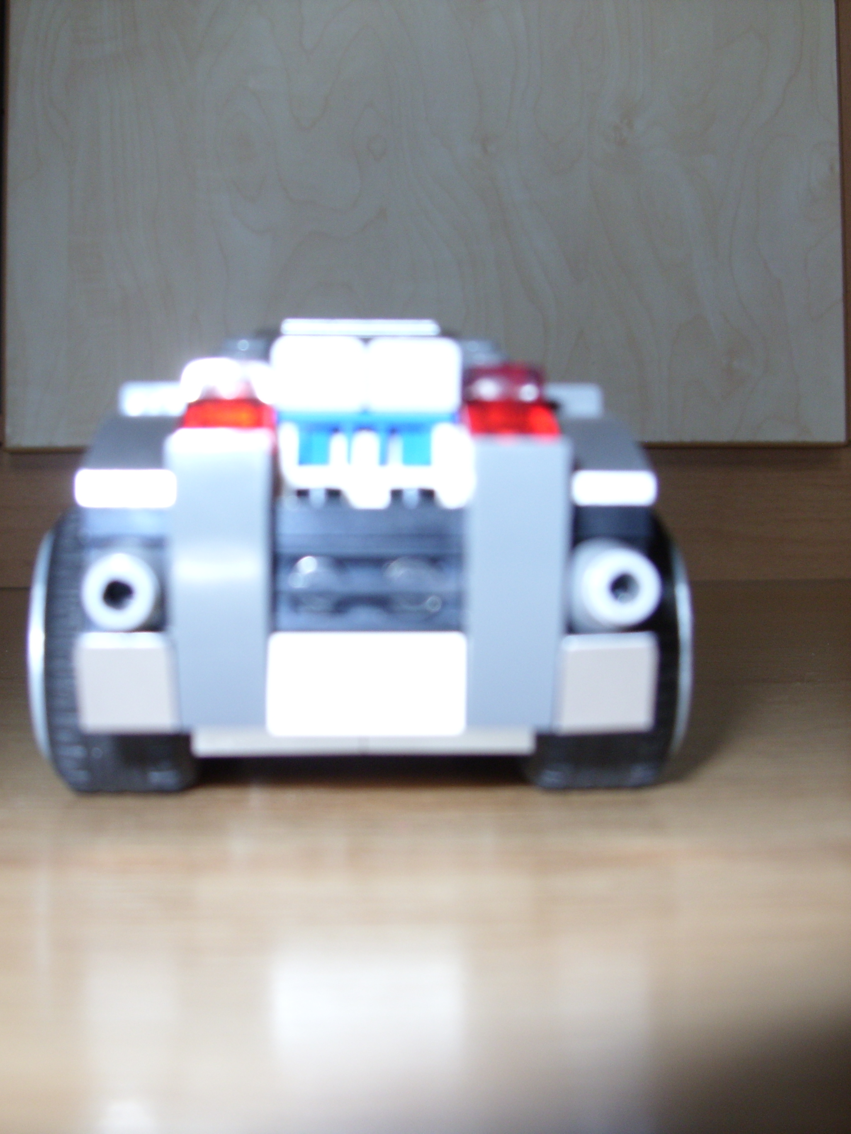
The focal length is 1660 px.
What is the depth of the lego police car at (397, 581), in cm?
20.6
